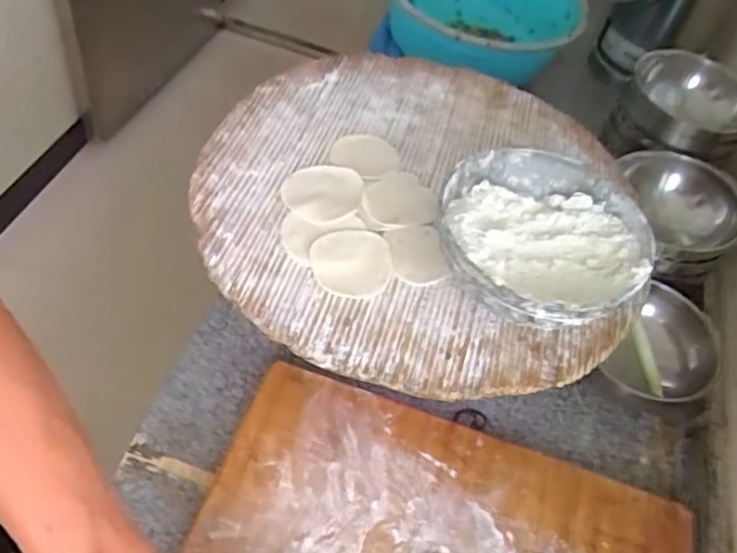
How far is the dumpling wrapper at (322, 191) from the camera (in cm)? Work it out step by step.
Opposite edges: (280, 195), (362, 195)
Real size ≈ 7.6 cm
Size in the image = 362 − 280 = 82 px
Focal length ≈ 650 px
Distance = focal length × real size / size in the image = 650 × 7.6 / 82 = 60.2 cm
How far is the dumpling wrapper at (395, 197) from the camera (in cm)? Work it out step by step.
Opposite edges: (362, 200), (437, 200)
Real size ≈ 6.9 cm
Size in the image = 437 − 362 = 75 px
Distance = focal length × real size / size in the image = 650 × 6.9 / 75 = 59.8 cm
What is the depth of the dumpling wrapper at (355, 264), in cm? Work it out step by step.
Opposite edges: (309, 264), (391, 264)
Real size ≈ 7.1 cm
Size in the image = 391 − 309 = 82 px
Distance = focal length × real size / size in the image = 650 × 7.1 / 82 = 56.3 cm
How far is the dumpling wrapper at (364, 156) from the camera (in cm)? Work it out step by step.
Opposite edges: (335, 142), (396, 168)
Real size ≈ 6.7 cm
Size in the image = √((396 − 335)² + (168 − 142)²) = 66 px
Distance = focal length × real size / size in the image = 650 × 6.7 / 66 = 66.0 cm
